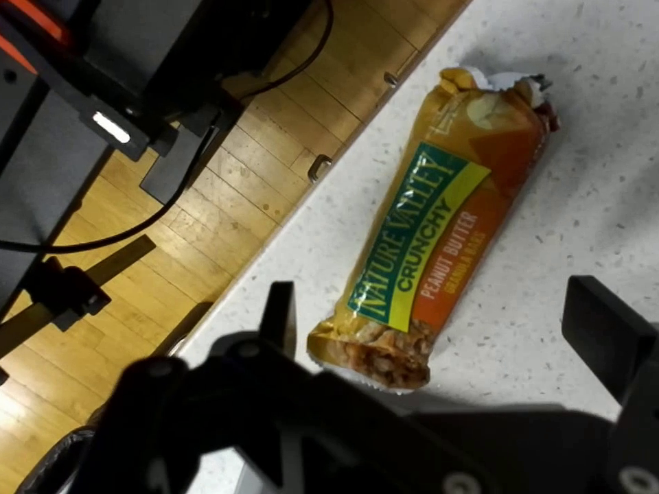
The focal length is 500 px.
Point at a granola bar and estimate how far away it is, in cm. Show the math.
Position in the image: (425, 233)
Opposite edges: (358, 374), (510, 73)
Apparent size = √((510 - 358)² + (374 - 73)²) = 337 px
True size ≈ 12.2 cm
Depth = focal length · true size / apparent size = 500 · 12.2 / 337 = 18.1 cm
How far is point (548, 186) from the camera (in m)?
0.189
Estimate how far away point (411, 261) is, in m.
0.176
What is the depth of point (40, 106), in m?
0.278
